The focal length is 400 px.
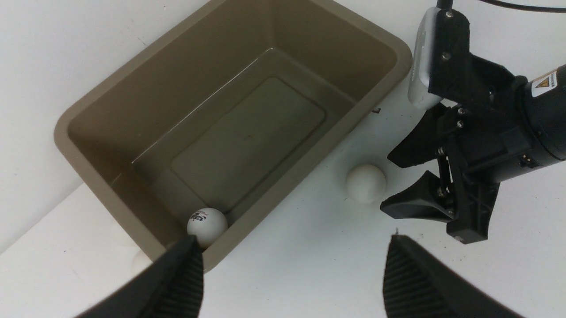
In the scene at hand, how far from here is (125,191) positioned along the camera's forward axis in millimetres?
383

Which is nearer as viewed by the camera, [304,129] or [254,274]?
[254,274]

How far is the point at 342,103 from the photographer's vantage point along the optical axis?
47.8 cm

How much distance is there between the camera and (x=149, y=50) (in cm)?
42.3

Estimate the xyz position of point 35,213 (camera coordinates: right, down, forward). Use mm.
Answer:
(-276, 56, 443)

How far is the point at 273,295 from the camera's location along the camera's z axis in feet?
1.251

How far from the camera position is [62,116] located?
1.291 ft

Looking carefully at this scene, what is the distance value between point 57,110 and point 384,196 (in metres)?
0.339

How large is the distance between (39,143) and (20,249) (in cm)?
12.6

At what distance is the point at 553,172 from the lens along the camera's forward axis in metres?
0.410

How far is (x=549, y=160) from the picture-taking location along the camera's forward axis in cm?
25.7

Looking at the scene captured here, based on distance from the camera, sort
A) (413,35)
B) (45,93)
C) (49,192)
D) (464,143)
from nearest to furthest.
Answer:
(464,143) → (45,93) → (49,192) → (413,35)

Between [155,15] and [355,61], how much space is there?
21.9cm

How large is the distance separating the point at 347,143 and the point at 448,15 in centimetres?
20.5

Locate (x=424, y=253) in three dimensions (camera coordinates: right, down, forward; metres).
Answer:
(0.036, 0.023, 0.102)

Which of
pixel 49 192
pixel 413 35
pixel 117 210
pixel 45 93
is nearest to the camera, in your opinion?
pixel 117 210

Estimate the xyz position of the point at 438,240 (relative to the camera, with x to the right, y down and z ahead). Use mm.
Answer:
(149, 75, 390)

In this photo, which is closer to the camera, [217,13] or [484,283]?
[484,283]

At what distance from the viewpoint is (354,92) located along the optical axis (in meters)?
0.469

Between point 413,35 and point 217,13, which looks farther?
point 413,35

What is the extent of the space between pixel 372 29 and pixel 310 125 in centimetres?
12.5

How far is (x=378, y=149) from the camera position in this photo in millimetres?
446
